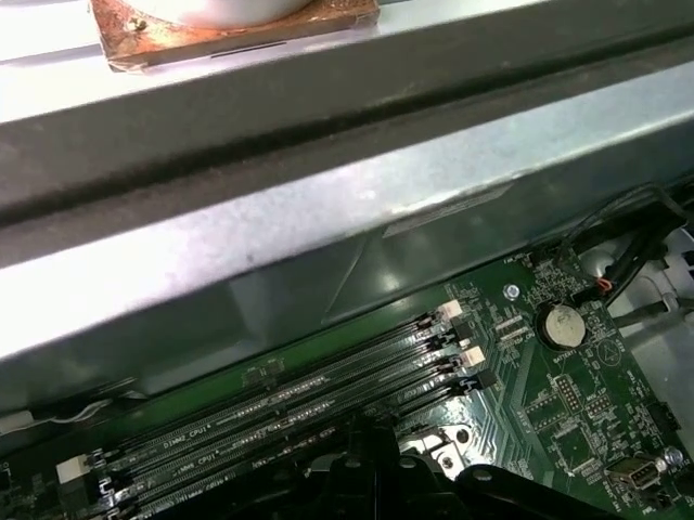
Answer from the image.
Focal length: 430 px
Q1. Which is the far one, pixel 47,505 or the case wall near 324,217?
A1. pixel 47,505

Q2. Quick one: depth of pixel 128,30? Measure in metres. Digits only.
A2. 0.229

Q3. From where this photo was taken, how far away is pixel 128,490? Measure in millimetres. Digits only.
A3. 154

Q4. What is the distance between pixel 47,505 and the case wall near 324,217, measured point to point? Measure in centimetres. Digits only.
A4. 18.0

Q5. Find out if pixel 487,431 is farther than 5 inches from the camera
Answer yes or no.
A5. yes

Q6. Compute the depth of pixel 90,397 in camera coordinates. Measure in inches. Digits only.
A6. 5.6

